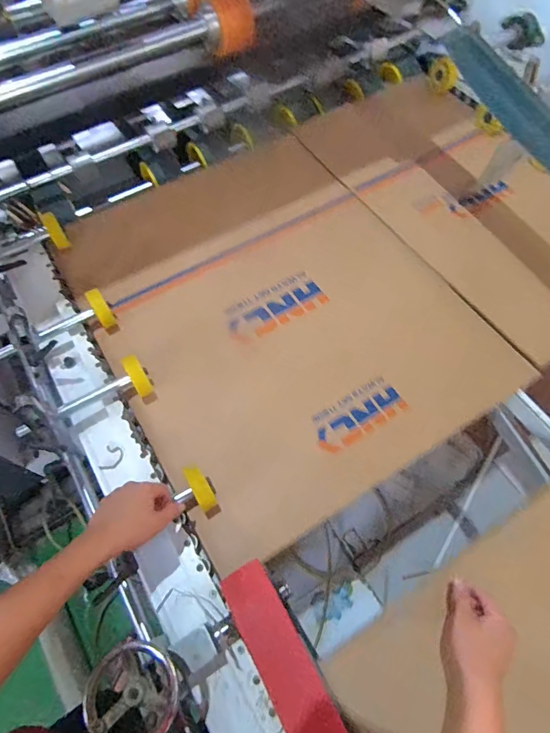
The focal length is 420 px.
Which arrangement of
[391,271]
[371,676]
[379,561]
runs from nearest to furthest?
[371,676] < [391,271] < [379,561]

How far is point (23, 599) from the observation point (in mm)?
413

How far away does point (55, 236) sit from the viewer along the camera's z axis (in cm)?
94.4

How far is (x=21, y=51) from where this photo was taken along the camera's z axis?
40.21 inches

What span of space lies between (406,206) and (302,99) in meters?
0.46

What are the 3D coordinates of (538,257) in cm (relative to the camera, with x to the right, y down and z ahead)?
(61.2, -25.3, 100.1)

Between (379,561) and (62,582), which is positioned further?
(379,561)

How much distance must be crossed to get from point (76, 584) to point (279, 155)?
115.1 cm

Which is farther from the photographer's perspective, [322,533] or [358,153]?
[322,533]

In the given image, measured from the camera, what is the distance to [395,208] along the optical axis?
103.8cm

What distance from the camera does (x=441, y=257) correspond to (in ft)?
3.13

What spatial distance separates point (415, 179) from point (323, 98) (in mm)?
394

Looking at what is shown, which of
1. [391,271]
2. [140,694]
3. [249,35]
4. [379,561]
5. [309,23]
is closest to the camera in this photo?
[140,694]

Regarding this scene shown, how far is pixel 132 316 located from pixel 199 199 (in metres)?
0.45

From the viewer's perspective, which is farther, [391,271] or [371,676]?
[391,271]

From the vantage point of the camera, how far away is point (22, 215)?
3.453 feet

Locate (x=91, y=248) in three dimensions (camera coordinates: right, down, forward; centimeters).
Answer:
(-43.9, -28.2, 101.0)

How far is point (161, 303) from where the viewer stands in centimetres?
91.0

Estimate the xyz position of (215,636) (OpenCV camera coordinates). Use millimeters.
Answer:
(-78, 354, 542)

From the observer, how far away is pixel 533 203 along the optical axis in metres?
0.98

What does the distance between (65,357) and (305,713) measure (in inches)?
28.53

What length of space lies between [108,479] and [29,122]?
3.093ft

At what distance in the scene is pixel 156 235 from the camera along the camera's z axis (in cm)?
109.4
